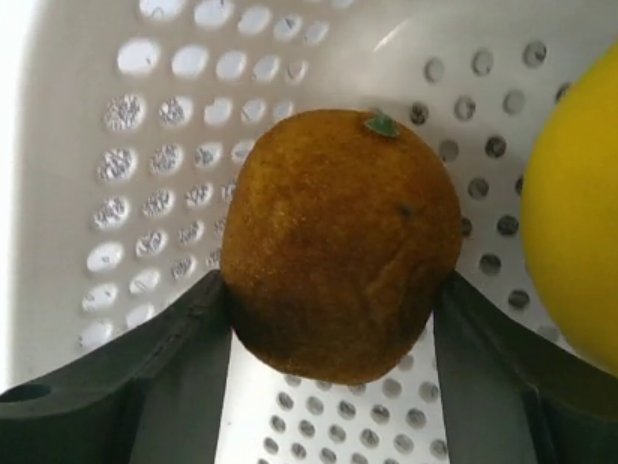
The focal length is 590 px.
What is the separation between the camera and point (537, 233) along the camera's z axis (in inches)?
3.80

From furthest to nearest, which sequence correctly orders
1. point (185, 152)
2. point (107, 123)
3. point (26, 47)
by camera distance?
1. point (185, 152)
2. point (107, 123)
3. point (26, 47)

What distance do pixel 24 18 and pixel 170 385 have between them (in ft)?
0.192

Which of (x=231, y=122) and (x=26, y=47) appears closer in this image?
(x=26, y=47)

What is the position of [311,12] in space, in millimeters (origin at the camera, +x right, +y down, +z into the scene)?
(1, -48, 128)

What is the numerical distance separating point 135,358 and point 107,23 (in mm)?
53

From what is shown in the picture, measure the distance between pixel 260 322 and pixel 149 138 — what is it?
1.72 inches

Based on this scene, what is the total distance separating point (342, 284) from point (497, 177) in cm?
5.6

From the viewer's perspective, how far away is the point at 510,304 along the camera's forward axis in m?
0.155

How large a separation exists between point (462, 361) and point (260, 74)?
0.252 ft

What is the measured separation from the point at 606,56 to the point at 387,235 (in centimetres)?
4.9

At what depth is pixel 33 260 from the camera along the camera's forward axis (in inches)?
4.54

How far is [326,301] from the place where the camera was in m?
0.116

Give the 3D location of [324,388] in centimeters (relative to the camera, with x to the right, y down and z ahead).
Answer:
(0.5, 5.2, 20.0)

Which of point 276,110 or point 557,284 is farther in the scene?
point 276,110

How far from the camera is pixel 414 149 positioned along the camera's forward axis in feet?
0.402

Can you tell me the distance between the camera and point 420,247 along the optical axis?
11.7 cm

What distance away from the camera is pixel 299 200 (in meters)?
0.115

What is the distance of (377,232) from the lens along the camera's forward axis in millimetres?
114

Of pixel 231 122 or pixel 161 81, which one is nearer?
pixel 161 81

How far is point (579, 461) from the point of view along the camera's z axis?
5.9 cm

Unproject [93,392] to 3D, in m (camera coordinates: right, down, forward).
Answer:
(-0.027, 0.020, 0.076)

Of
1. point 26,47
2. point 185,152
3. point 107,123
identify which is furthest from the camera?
point 185,152
